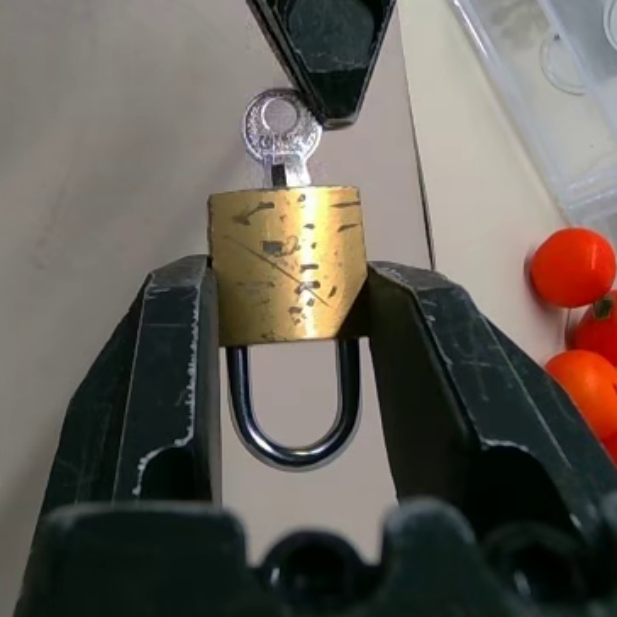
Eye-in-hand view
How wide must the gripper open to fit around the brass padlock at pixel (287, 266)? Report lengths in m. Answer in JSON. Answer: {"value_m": 0.023}
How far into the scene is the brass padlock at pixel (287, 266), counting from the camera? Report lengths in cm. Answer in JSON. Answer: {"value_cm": 10.1}
